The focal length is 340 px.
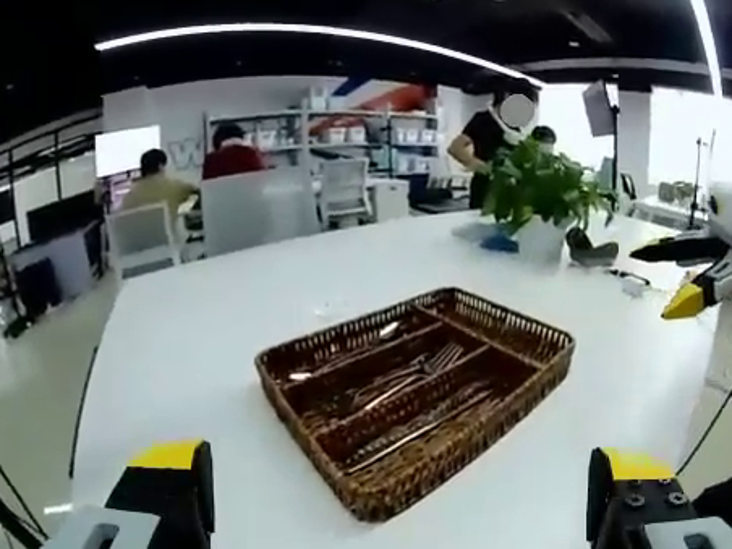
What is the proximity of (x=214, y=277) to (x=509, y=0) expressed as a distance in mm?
3522

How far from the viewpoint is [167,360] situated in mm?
499

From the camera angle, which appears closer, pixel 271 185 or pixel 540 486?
pixel 540 486

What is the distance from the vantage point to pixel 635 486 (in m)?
0.056

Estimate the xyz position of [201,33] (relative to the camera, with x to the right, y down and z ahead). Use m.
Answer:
(-2.062, -2.855, 2.987)

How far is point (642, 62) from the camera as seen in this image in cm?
254.8

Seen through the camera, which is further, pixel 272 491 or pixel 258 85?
pixel 258 85

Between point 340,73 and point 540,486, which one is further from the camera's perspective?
point 340,73

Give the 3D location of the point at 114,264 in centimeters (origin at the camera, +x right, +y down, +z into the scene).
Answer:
(-158.6, -7.1, 171.6)

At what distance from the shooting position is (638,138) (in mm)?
3242

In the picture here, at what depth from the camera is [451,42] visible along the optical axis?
3722mm

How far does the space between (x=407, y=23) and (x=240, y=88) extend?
8.019 feet

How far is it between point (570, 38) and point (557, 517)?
4.644 metres

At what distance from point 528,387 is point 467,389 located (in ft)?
0.286

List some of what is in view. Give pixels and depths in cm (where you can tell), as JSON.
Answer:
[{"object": "white table", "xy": [240, 319], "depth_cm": 63.1}, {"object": "brown wicker cutlery tray", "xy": [355, 475]}, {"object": "potted plant", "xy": [540, 188], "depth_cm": 73.6}]

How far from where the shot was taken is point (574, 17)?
7.536ft

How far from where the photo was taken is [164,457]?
0.266 ft

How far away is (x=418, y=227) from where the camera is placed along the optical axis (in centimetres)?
128.5
